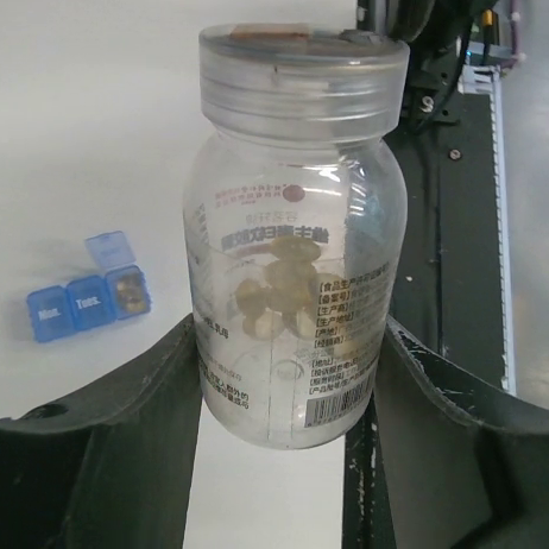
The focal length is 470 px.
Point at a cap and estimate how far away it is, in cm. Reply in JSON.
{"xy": [289, 82], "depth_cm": 7.7}
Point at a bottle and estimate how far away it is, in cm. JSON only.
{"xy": [295, 203], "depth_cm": 9.0}
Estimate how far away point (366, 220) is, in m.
0.096
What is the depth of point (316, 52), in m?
0.076
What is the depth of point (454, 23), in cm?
39.3
